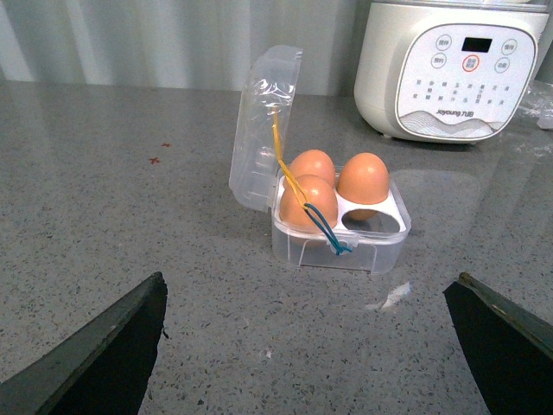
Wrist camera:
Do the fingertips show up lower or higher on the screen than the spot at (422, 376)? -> higher
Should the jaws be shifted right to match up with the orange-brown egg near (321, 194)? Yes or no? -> yes
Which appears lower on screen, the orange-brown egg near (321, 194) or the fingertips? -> the fingertips
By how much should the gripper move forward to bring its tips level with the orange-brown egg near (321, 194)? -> roughly 5.1 in
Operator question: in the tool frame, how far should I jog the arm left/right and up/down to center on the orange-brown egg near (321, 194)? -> right: 0.9 in, down: 1.4 in
